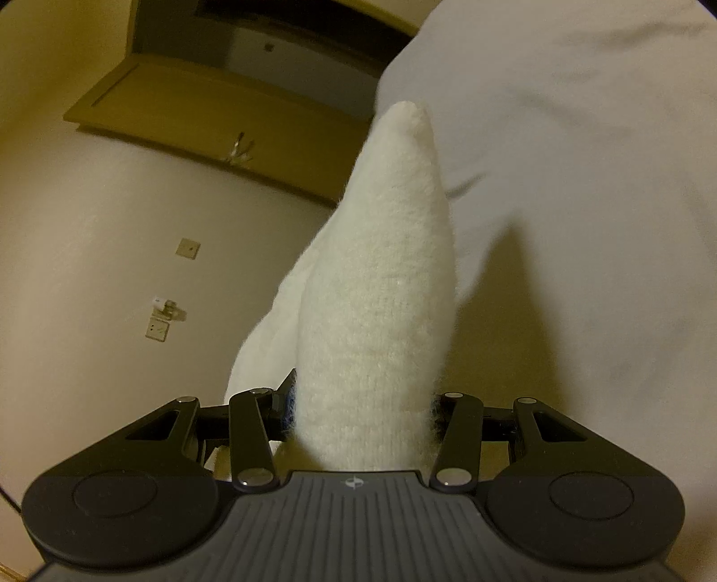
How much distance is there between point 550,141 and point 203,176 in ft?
4.867

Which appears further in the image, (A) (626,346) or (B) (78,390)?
(B) (78,390)

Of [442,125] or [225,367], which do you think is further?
[225,367]

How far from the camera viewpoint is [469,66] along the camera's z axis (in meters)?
0.415

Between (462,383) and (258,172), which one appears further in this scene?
(258,172)

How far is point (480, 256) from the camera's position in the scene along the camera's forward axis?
0.325m

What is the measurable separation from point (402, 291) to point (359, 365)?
2.5 centimetres

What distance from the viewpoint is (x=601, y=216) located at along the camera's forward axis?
199 mm

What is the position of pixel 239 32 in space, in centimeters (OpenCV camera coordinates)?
(-100.3, -233.1, 205.1)

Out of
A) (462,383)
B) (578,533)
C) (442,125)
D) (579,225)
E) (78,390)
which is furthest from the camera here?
(78,390)

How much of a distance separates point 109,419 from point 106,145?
1.265 meters

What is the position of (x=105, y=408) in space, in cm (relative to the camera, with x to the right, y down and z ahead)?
(-90.6, 39.3, 90.3)

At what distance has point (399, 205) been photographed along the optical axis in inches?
4.36

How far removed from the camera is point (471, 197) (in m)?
0.360

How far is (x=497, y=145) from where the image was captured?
1.076ft

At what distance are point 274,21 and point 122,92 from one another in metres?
1.673

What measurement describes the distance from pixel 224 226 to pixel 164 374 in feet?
2.216

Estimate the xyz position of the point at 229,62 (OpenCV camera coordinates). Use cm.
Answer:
(-109.4, -208.0, 218.6)

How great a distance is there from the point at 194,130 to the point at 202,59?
1.419 meters

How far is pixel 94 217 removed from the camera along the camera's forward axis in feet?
3.476

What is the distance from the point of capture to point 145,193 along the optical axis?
1203 millimetres

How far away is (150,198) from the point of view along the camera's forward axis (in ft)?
3.969

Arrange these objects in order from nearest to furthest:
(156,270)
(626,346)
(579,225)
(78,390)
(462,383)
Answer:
(626,346)
(579,225)
(462,383)
(78,390)
(156,270)
